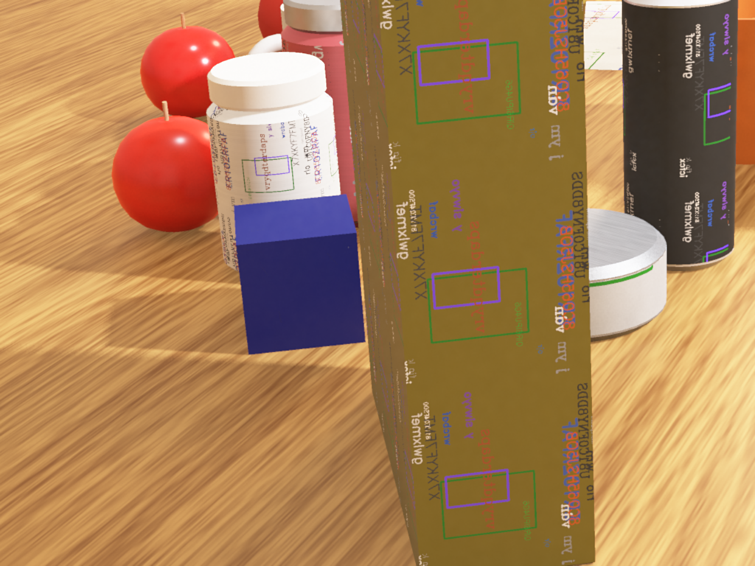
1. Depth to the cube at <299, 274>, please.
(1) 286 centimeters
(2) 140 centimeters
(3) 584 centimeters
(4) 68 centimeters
(4)
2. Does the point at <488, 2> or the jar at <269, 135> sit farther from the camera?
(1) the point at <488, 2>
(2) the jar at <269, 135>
(2)
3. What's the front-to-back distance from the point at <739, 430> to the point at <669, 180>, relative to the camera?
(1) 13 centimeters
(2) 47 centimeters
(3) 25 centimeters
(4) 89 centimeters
(1)
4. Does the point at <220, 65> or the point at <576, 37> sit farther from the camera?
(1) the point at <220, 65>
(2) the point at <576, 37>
(1)
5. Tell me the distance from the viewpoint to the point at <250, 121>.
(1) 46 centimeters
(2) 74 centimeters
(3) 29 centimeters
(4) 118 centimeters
(2)
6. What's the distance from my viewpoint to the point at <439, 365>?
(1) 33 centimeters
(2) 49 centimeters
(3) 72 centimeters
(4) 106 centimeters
(2)
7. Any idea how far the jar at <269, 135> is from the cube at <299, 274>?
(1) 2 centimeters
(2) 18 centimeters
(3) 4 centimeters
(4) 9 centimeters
(4)
